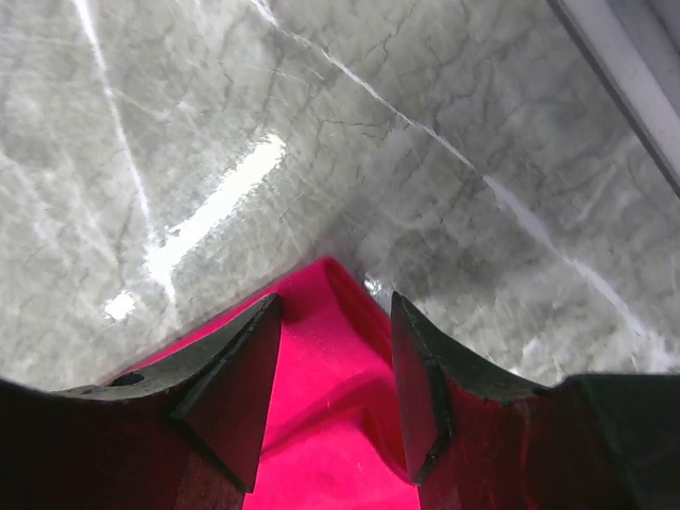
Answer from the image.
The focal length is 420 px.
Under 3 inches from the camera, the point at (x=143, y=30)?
No
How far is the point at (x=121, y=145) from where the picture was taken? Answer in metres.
0.144 metres
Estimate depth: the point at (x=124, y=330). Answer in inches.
7.1 inches
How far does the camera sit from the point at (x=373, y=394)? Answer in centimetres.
16.1 centimetres
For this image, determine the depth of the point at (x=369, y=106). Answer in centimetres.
12.8 centimetres
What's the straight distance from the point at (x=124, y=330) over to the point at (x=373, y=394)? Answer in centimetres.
11.1 centimetres
